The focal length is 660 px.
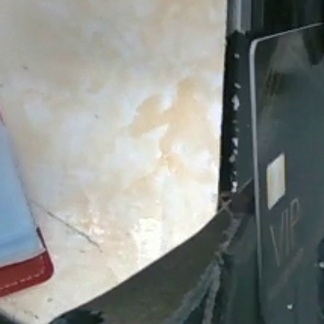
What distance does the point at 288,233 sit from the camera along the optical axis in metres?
0.14

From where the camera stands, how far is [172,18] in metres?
0.38

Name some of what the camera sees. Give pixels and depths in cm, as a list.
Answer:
- dark card (291,124): 13.5 cm

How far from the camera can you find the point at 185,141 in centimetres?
35.8

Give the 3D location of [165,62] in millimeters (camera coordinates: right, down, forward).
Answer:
(3, -55, 368)

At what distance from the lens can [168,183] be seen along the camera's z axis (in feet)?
1.13

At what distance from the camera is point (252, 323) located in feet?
0.33

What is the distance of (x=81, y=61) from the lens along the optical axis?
0.35 metres

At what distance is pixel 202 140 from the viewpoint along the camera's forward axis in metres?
0.36

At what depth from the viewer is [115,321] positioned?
76mm

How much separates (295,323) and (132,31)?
179 mm

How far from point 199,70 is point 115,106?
5.8 cm

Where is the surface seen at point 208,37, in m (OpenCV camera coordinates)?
(0.027, -0.073, 0.387)
